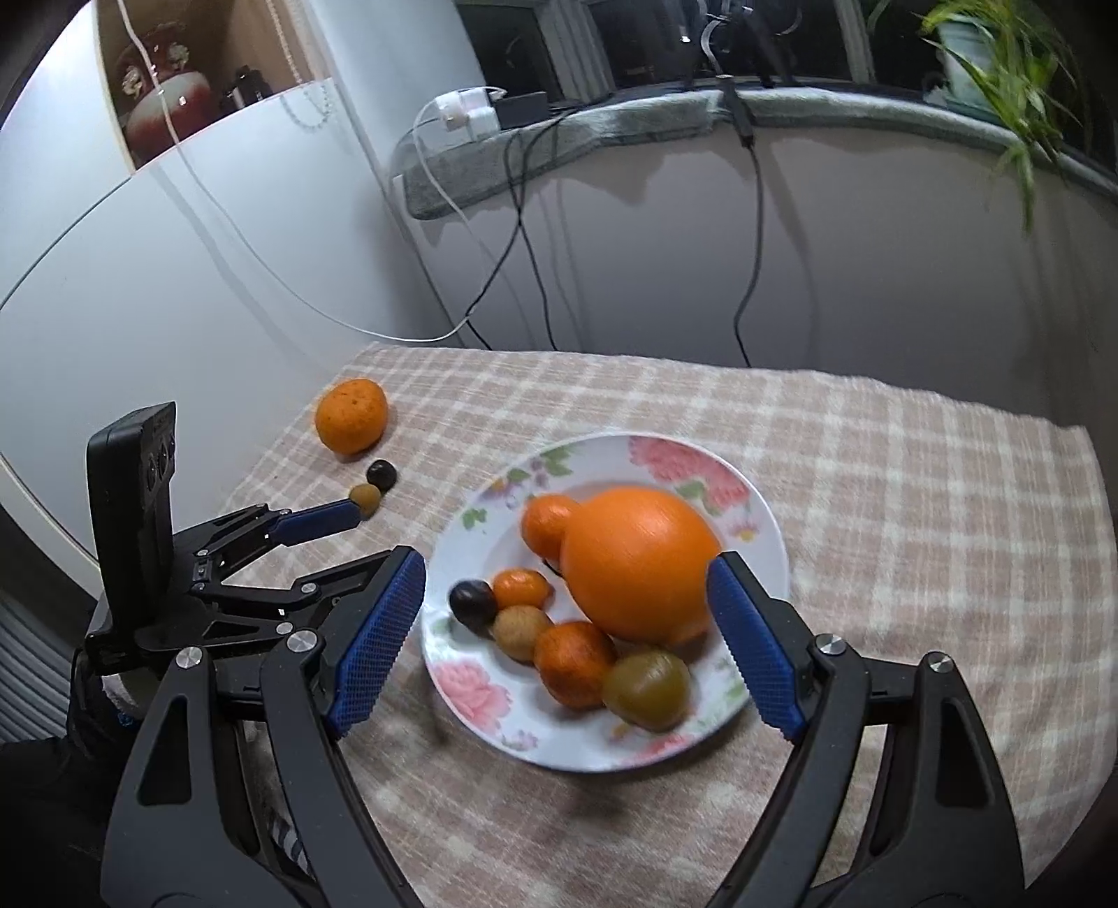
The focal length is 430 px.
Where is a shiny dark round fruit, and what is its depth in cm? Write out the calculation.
Location: (472, 602)
Endpoints: (450, 591), (496, 616)
Apparent size = sqrt((496 - 450)^2 + (616 - 591)^2) = 52 px
True size: about 2.5 cm
Distance = focal length * true size / apparent size = 430 * 2.5 / 52 = 20.7 cm
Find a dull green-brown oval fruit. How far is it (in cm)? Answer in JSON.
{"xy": [647, 688], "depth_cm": 13.3}
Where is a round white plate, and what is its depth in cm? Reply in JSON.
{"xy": [762, 538], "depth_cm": 17.7}
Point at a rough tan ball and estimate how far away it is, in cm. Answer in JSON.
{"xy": [520, 632], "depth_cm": 18.2}
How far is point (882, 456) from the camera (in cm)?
21.1
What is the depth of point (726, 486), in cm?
20.3
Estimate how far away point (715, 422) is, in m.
0.274
